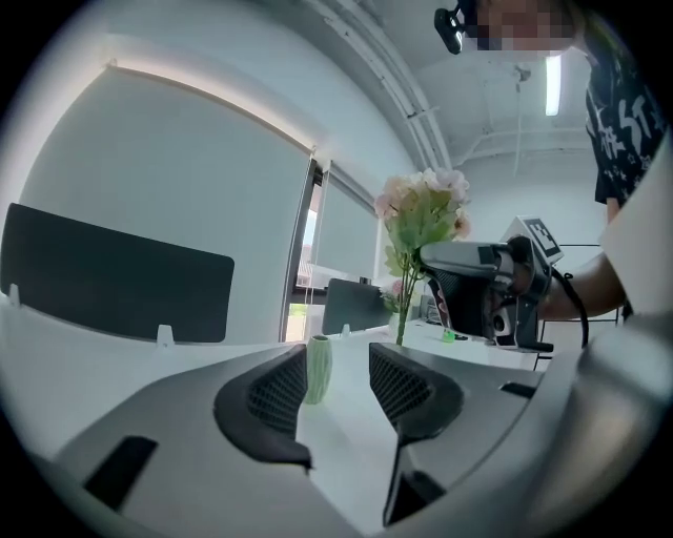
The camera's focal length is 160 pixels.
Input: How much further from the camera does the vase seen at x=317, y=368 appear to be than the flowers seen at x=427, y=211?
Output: 81 mm
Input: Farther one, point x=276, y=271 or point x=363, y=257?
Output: point x=363, y=257
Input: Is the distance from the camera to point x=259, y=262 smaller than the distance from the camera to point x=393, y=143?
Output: yep
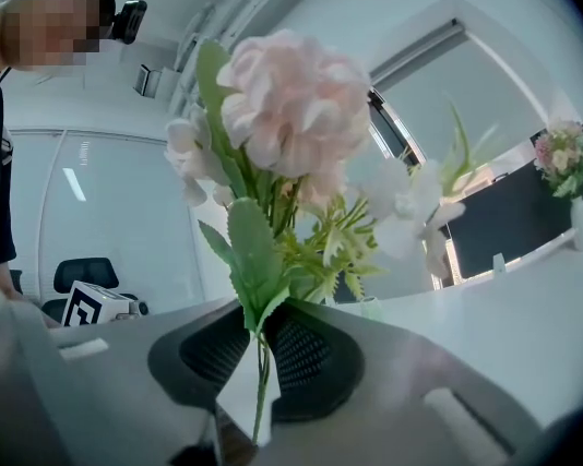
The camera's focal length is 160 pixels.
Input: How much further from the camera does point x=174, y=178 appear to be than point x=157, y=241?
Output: 187 mm
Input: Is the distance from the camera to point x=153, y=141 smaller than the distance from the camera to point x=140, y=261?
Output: nope
